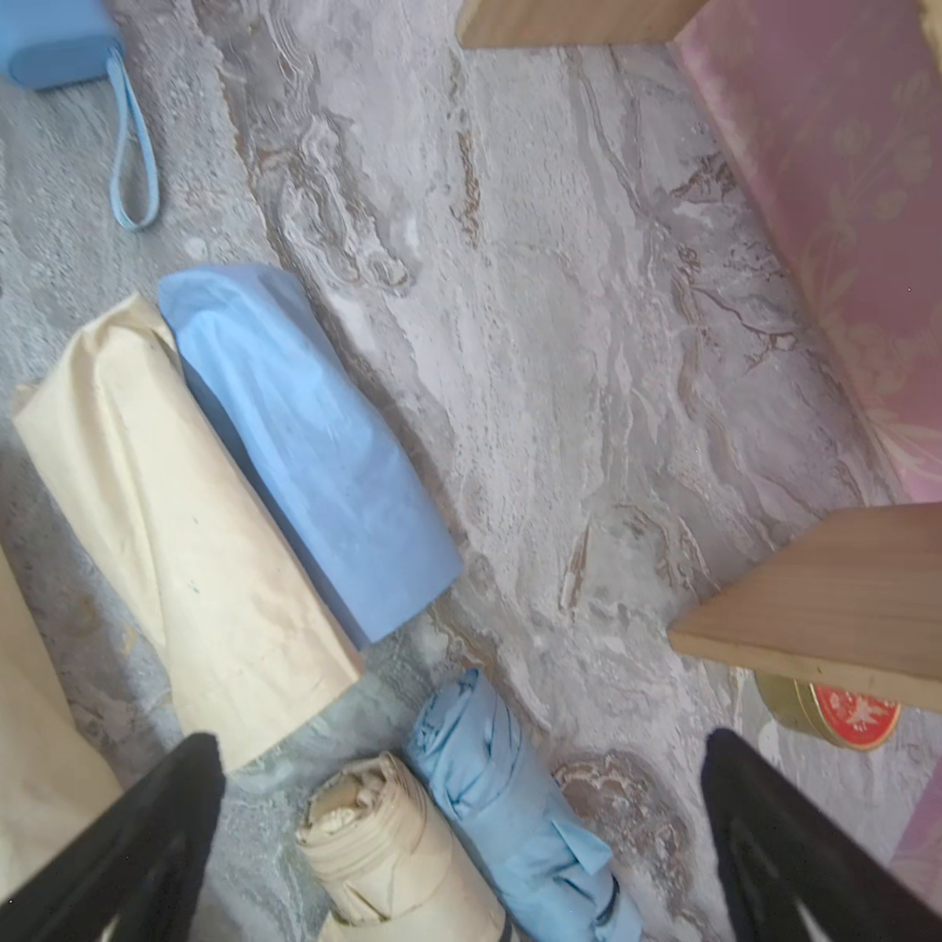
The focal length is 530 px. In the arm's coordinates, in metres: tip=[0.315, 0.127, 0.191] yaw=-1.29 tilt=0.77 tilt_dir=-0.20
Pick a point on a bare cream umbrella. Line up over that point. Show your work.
Bare cream umbrella: at (392, 848)
Spot straight below the gripper: (322, 661)
Error right in the image ≈ 0.030 m
Error up in the image ≈ -0.066 m
Image right, in the arm's axes = (cos(yaw), sin(yaw)) = (cos(-1.29), sin(-1.29)) = (0.277, -0.961)
Image up, in the arm's axes = (-sin(yaw), cos(yaw)) = (0.961, 0.277)
Move = error right × image right + error up × image up = 0.030 × (0.277, -0.961) + (-0.066) × (0.961, 0.277) = (-0.055, -0.047) m
New position = tip + move = (0.315, 0.127) + (-0.055, -0.047) = (0.260, 0.080) m
Distance to move = √((-0.055)² + (-0.047)²) = 0.072 m
Lined up before the move (within 0.02 m)? 0.072 ≥ 0.02, so no
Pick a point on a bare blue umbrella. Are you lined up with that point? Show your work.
Bare blue umbrella: at (505, 799)
Spot straight below the gripper: (322, 661)
Error right in the image ≈ 0.086 m
Error up in the image ≈ -0.060 m
Image right, in the arm's axes = (cos(yaw), sin(yaw)) = (cos(-1.29), sin(-1.29)) = (0.277, -0.961)
Image up, in the arm's axes = (-sin(yaw), cos(yaw)) = (0.961, 0.277)
Move = error right × image right + error up × image up = 0.086 × (0.277, -0.961) + (-0.060) × (0.961, 0.277) = (-0.034, -0.099) m
New position = tip + move = (0.315, 0.127) + (-0.034, -0.099) = (0.281, 0.028) m
Distance to move = √((-0.034)² + (-0.099)²) = 0.105 m
Lined up (within 0.02 m)? 0.105 ≥ 0.02, so no
